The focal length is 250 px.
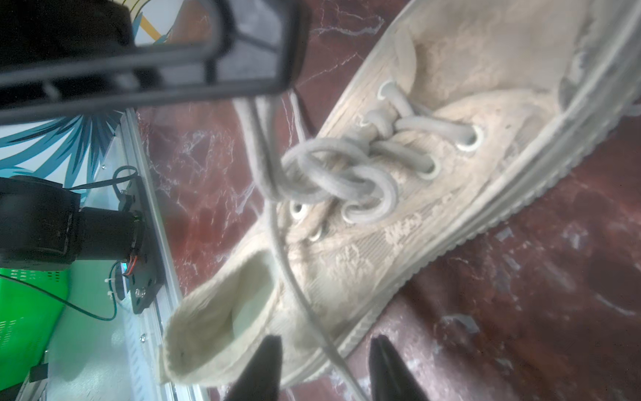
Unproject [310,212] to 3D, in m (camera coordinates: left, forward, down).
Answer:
(0.004, 0.097, 0.005)

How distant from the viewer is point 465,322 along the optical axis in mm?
118

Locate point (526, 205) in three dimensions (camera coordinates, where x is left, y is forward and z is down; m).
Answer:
(-0.093, 0.111, 0.002)

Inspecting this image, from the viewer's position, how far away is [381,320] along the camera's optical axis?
14.2 centimetres

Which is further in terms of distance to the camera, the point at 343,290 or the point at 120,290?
the point at 120,290

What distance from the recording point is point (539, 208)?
0.11 m

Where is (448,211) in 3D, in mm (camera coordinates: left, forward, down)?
(-46, 88, 4)

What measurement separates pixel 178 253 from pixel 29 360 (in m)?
0.61

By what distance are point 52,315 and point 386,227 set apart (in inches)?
30.65

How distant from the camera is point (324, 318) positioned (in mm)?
102

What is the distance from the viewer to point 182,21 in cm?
41.0

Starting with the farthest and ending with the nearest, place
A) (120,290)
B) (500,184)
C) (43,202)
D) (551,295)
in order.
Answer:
(120,290) → (43,202) → (551,295) → (500,184)

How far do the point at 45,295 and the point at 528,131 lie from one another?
0.79m

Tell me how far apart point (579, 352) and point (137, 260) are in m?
0.42

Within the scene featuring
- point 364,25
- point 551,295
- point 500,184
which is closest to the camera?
point 500,184

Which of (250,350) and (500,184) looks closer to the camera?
(500,184)

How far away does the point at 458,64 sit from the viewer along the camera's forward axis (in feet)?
0.33

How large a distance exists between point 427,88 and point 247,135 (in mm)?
84

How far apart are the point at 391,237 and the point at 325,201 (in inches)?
1.10

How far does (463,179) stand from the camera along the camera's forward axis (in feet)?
0.28

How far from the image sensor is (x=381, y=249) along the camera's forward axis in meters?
0.10

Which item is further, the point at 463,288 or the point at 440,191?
the point at 463,288

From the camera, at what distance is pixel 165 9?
46.4 centimetres
